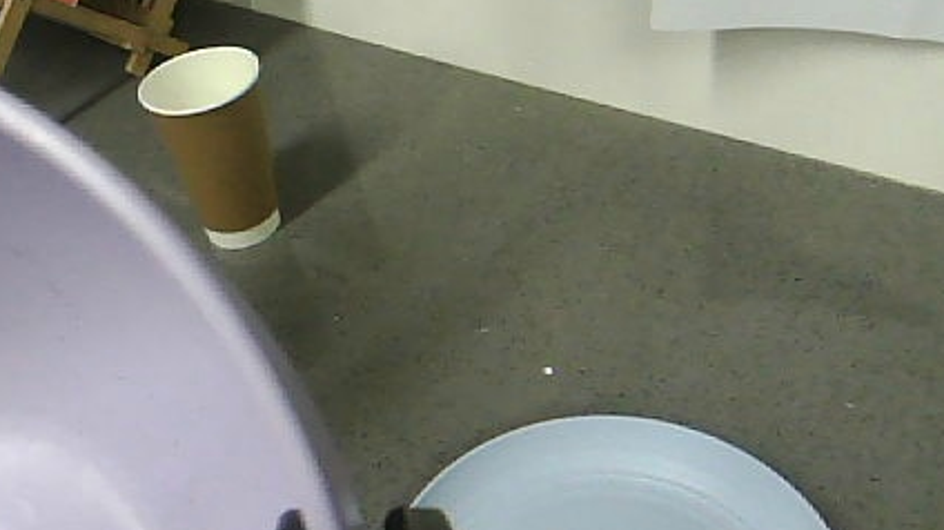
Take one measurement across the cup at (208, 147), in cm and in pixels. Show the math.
Physical size: about 14.4 cm
Edges: (194, 52), (223, 248)
Size in pixels = sqrt((223 - 194)^2 + (248 - 52)^2) = 198 px
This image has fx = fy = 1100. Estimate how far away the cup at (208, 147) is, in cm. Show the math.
Distance from the camera = focal length * physical size / size in pixels = 1100 * 14.4 / 198 = 80.0 cm
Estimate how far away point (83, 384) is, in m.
0.156
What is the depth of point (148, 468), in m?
0.157
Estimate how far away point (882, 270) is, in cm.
69.4
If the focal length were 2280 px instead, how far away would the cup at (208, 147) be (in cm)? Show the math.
Distance from the camera = focal length * physical size / size in pixels = 2280 * 14.4 / 198 = 165.8 cm
